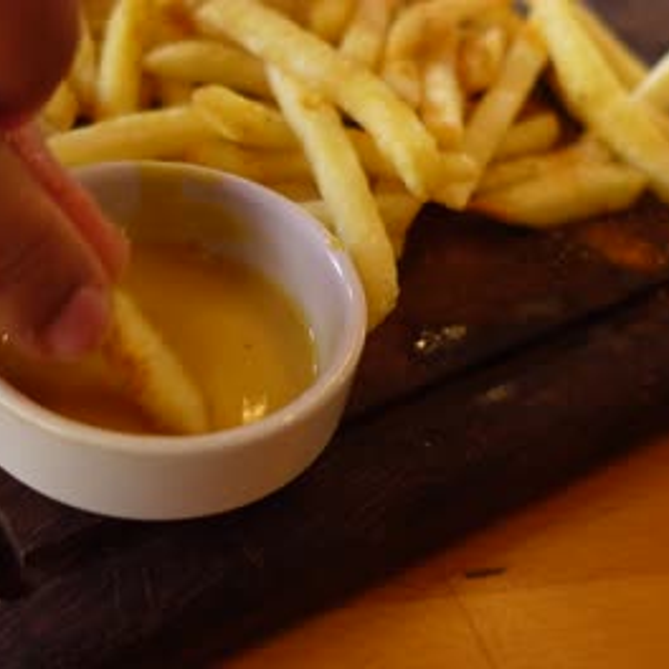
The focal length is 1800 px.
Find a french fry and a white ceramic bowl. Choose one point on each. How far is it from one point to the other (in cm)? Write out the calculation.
French fry: pixel (343, 191), depth ≈ 30.9 cm
White ceramic bowl: pixel (183, 457), depth ≈ 26.2 cm
Difference across the image ≈ 5.0 cm
Depth difference = 30.9 - 26.2 = 4.7 cm
Total distance = √(difference across the image² + depth difference²) = √(5.0² + 4.7²) = 6.9 cm
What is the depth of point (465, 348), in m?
0.32
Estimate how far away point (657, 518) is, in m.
0.31
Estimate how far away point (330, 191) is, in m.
0.31
